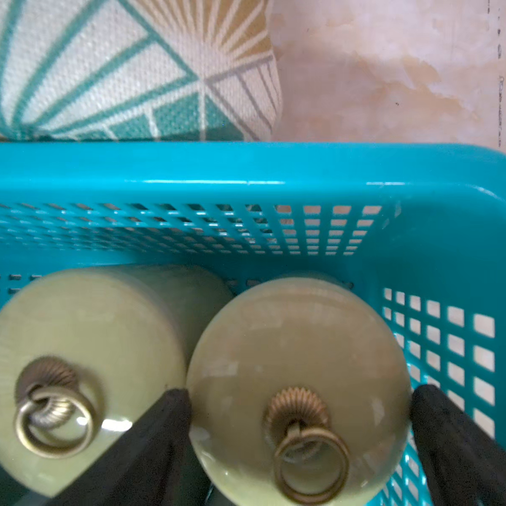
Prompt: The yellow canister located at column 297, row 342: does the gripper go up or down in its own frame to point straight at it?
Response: Up

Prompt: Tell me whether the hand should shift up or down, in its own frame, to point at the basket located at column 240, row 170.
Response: Up

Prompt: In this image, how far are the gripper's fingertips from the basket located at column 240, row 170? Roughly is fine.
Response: Around 0.08 metres

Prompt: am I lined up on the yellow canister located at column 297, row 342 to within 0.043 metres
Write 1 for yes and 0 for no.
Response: 1

